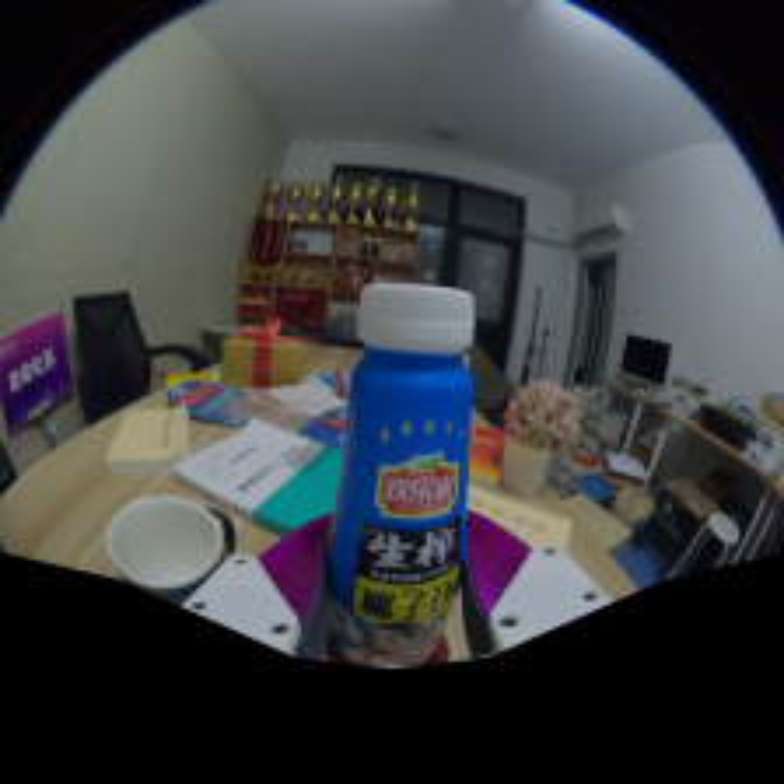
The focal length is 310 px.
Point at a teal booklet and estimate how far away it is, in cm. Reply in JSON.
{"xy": [295, 481], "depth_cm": 35.3}
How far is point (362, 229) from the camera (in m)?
2.87
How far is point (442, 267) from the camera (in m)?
3.23
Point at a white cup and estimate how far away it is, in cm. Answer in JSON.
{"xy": [162, 540], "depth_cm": 13.9}
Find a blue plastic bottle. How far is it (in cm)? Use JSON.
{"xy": [411, 456], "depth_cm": 8.9}
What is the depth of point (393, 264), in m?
2.99
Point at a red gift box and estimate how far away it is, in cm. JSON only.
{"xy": [257, 355], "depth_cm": 66.1}
